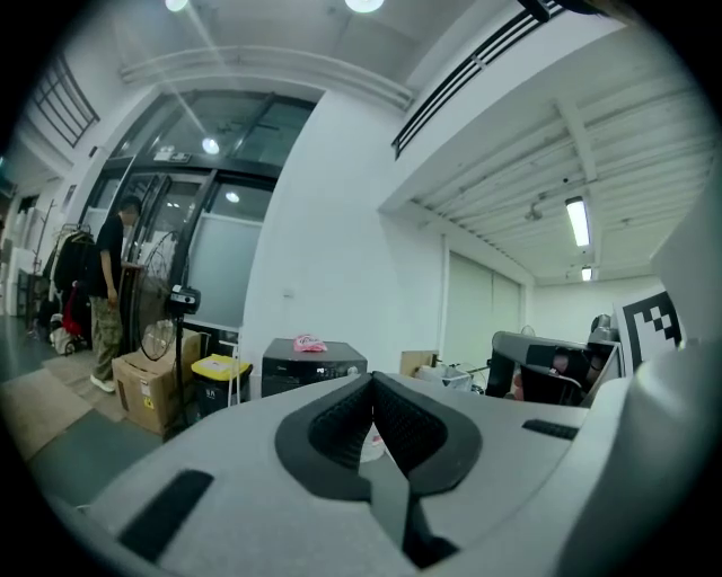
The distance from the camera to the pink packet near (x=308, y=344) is 1.1m.
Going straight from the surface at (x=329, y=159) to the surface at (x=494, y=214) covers 2.3m.
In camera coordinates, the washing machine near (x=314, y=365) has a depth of 0.8m.
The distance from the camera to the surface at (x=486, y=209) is 1.9m.
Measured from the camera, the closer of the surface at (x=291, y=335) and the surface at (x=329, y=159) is the surface at (x=291, y=335).
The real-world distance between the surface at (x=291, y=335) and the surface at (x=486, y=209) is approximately 2.8m.
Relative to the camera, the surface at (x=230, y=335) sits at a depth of 1.5m.
